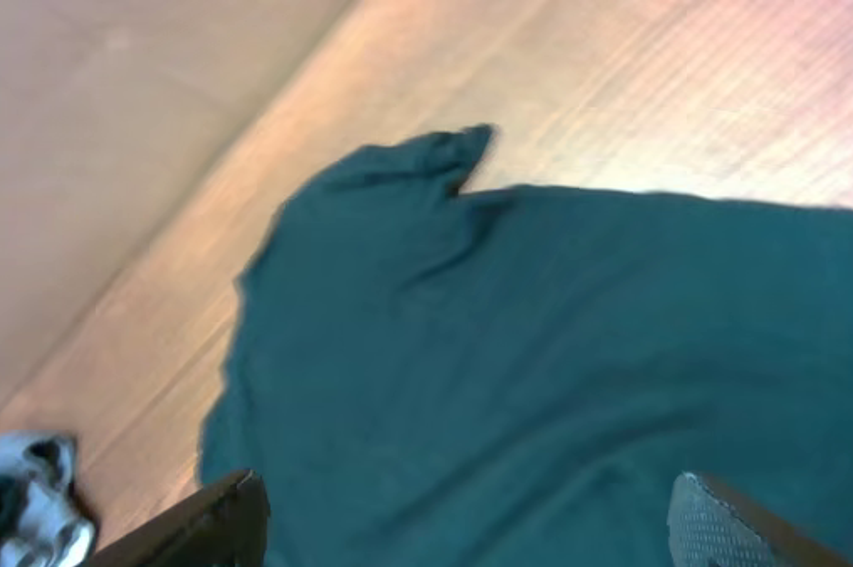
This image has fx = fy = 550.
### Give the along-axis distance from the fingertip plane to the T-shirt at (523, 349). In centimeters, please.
Approximately 26.4 cm

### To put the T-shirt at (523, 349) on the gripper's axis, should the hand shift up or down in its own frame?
Down

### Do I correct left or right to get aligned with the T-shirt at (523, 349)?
Right

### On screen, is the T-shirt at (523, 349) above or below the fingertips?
Above

